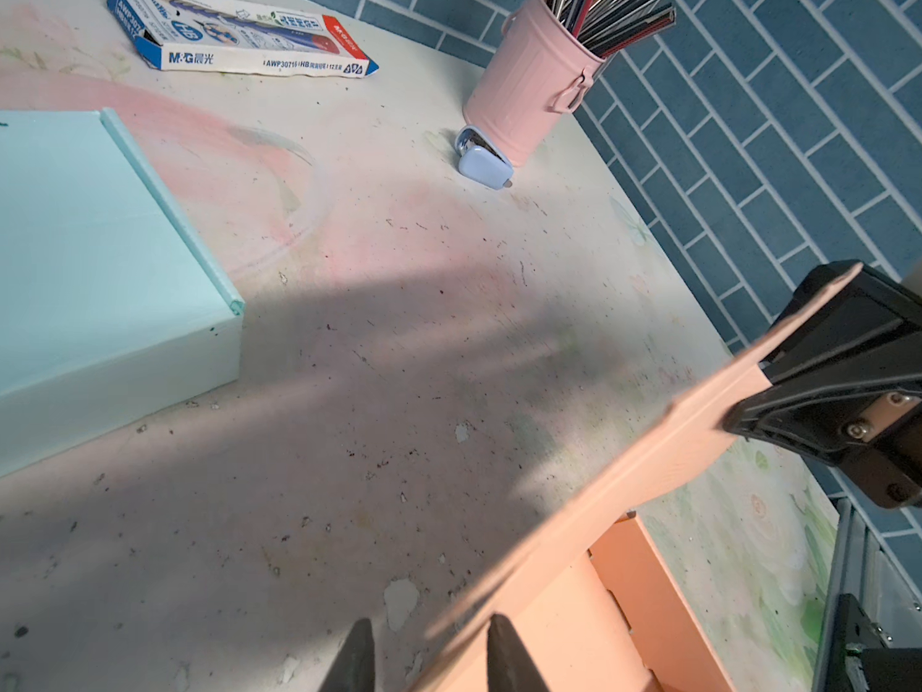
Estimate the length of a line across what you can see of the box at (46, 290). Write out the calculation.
True size ~ 12.5 cm
Edges: (46, 112), (46, 456)
Apparent size = 456 - 112 = 344 px
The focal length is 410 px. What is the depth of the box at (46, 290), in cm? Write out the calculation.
Distance from the camera = focal length * true size / apparent size = 410 * 12.5 / 344 = 14.9 cm
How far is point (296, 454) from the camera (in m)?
0.203
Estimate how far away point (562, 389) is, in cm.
34.2
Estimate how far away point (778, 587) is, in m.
0.398
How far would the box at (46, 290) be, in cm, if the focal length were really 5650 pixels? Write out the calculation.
Distance from the camera = focal length * true size / apparent size = 5650 * 12.5 / 344 = 205.3 cm
